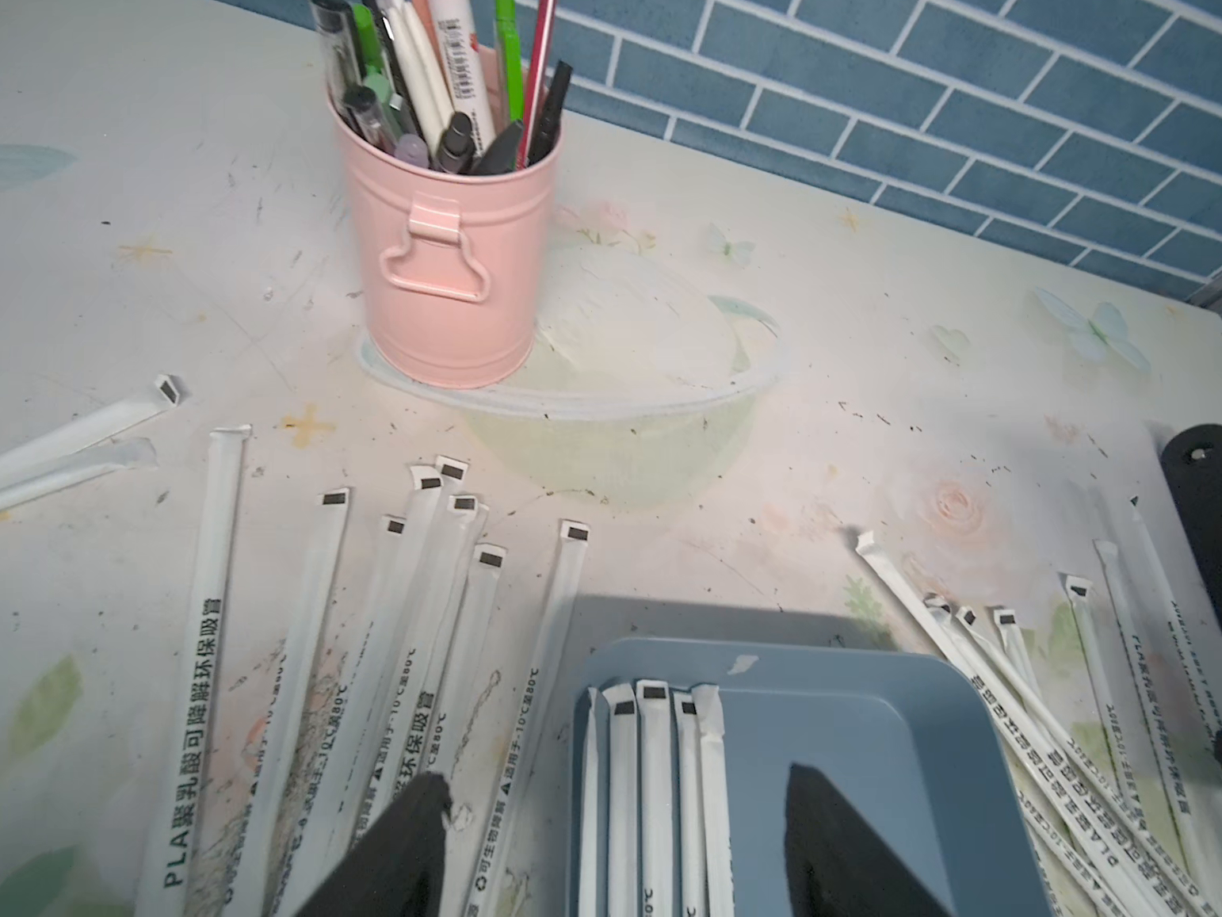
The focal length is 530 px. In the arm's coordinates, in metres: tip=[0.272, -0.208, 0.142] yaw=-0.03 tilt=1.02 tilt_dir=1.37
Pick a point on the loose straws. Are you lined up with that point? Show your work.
Loose straws: pixel (399, 623)
Going straight down, the gripper lands at: (519, 796)
Gap right in the picture: about -0.056 m
Gap up in the picture: about 0.059 m
Picture right, in the arm's axes = (cos(yaw), sin(yaw)) = (cos(-0.03), sin(-0.03)) = (1.000, -0.030)
Picture up, in the arm's axes = (-sin(yaw), cos(yaw)) = (0.030, 1.000)
Move = gap right * picture right + gap up * picture up = -0.056 * (1.000, -0.030) + 0.059 * (0.030, 1.000) = (-0.054, 0.061) m
Target = tip + move = (0.272, -0.208) + (-0.054, 0.061) = (0.218, -0.147) m
Length of the move = sqrt((-0.054)^2 + 0.061^2) = 0.081 m
Lined up (within 0.02 m)? 0.081 >= 0.02, so no
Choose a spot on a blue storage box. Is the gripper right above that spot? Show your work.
Blue storage box: pixel (882, 756)
Going straight down, the gripper lands at: (519, 796)
Gap right in the picture: about 0.170 m
Gap up in the picture: about 0.015 m
Picture right, in the arm's axes = (cos(yaw), sin(yaw)) = (cos(-0.03), sin(-0.03)) = (1.000, -0.030)
Picture up, in the arm's axes = (-sin(yaw), cos(yaw)) = (0.030, 1.000)
Move = gap right * picture right + gap up * picture up = 0.170 * (1.000, -0.030) + 0.015 * (0.030, 1.000) = (0.170, 0.010) m
Target = tip + move = (0.272, -0.208) + (0.170, 0.010) = (0.442, -0.198) m
Length of the move = sqrt(0.170^2 + 0.010^2) = 0.170 m
Lined up (within 0.02 m)? 0.170 >= 0.02, so no
